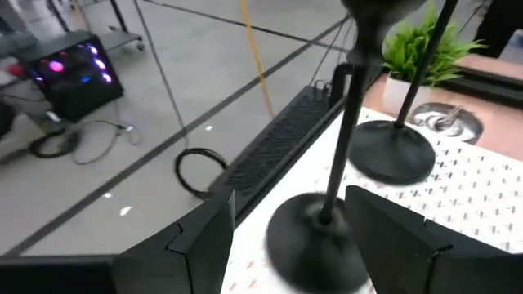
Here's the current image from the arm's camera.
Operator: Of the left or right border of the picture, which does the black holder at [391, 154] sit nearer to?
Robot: Right
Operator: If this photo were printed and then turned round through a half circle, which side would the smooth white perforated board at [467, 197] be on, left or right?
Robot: Left
